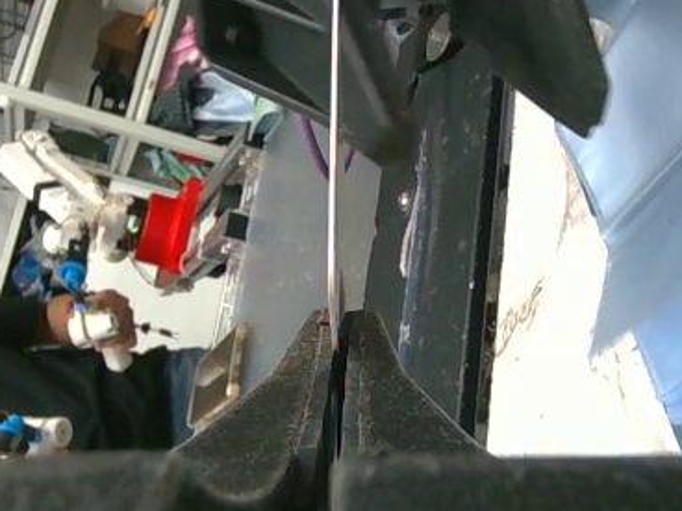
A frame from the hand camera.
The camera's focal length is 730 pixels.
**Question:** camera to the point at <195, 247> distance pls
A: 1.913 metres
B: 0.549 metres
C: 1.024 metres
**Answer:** C: 1.024 metres

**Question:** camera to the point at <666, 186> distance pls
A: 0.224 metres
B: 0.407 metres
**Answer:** A: 0.224 metres

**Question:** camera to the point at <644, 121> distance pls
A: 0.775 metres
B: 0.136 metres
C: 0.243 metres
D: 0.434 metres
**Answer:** C: 0.243 metres

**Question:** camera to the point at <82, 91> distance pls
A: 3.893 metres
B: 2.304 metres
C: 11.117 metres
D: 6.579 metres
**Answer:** B: 2.304 metres

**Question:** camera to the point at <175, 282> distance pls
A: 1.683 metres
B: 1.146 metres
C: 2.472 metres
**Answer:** B: 1.146 metres

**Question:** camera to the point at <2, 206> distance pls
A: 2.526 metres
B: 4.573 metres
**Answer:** A: 2.526 metres

